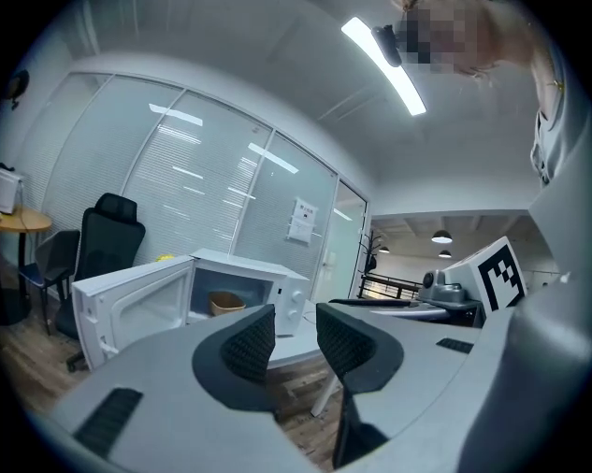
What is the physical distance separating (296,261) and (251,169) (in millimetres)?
1075

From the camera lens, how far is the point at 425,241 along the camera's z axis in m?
3.108

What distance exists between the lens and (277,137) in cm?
139.2

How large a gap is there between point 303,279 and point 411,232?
14.773 feet

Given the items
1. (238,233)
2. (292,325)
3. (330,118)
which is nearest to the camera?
(292,325)

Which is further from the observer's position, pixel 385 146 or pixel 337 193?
pixel 385 146

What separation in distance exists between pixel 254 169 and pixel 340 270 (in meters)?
1.802

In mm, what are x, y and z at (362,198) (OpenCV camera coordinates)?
(1193, -682, 2360)

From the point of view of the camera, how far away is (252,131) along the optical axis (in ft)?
4.058

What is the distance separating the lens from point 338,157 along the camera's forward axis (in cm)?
192.8

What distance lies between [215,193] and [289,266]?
3.399 feet

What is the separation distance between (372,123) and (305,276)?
2721 millimetres

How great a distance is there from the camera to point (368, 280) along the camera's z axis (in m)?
2.099

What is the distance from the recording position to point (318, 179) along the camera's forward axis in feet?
5.685

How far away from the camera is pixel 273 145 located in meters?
1.372

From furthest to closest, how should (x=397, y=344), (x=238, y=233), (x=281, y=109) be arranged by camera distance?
1. (x=281, y=109)
2. (x=238, y=233)
3. (x=397, y=344)

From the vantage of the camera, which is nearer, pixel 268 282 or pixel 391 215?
pixel 268 282

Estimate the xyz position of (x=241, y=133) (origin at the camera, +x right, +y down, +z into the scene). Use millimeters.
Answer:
(-539, -1035, 1173)

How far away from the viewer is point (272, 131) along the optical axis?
1341 mm

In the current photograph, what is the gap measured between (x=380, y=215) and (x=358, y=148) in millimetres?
1305

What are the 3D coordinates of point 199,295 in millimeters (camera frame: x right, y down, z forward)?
(-411, 255, 509)

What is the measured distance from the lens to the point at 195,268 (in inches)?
15.17

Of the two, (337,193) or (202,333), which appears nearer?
(202,333)
